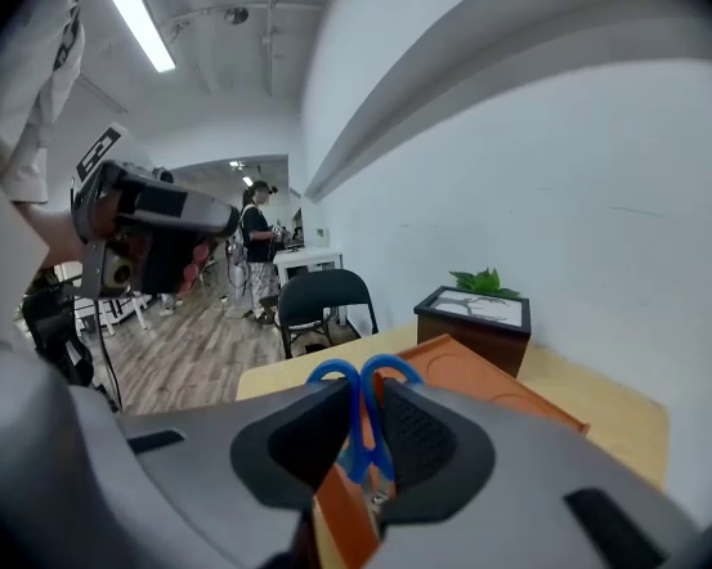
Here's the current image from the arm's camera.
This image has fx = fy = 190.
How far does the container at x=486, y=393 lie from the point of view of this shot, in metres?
0.199 m
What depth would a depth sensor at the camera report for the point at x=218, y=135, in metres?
2.159 m
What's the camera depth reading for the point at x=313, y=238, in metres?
2.881 m
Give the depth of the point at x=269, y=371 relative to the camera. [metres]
0.390 m
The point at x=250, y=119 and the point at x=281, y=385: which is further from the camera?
the point at x=250, y=119
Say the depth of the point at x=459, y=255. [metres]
0.554 m
